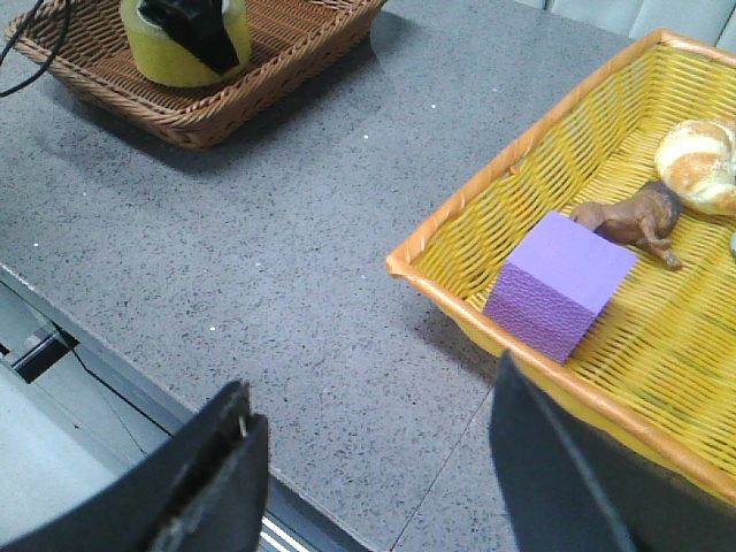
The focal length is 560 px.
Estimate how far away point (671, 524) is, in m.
0.063
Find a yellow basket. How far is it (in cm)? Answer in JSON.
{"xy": [650, 376], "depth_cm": 36.1}
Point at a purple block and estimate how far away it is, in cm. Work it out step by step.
Position in the image: (564, 273)
Edges: (512, 253), (599, 311)
Span in the image = sqrt((599 - 512)^2 + (311 - 253)^2) = 105 px
True span: about 5.8 cm
Distance from the camera = focal length * true span / span in the image = 560 * 5.8 / 105 = 30.9 cm
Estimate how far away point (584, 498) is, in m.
0.071
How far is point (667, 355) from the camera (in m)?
0.373
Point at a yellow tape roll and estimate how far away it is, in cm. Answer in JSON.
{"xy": [165, 62], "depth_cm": 50.8}
